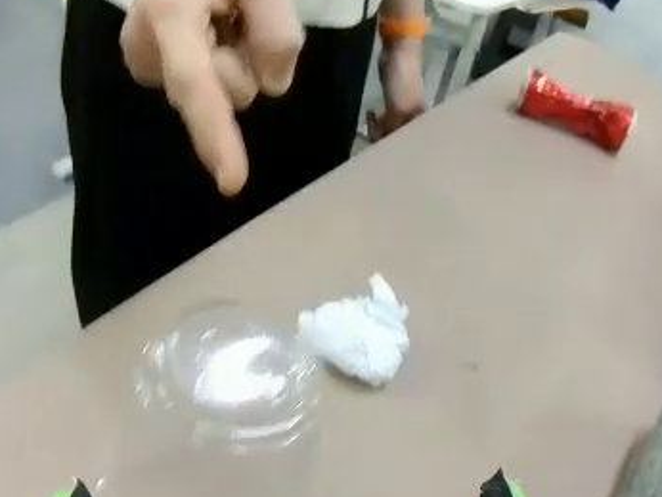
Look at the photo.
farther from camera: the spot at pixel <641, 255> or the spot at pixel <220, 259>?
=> the spot at pixel <641, 255>
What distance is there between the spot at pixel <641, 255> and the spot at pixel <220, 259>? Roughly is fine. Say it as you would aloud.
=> thirty-six centimetres
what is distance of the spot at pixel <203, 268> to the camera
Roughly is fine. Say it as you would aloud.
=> forty centimetres
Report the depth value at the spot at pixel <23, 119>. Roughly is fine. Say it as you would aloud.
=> two hundred sixteen centimetres
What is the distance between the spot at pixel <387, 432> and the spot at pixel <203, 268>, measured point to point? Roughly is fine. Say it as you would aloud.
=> fifteen centimetres
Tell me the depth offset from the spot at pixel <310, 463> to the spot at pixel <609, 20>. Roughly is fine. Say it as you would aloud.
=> three hundred six centimetres
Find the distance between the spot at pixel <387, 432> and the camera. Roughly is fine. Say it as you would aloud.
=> thirty-four centimetres
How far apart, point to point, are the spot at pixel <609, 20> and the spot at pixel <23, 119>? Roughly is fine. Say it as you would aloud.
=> two hundred eighty-nine centimetres
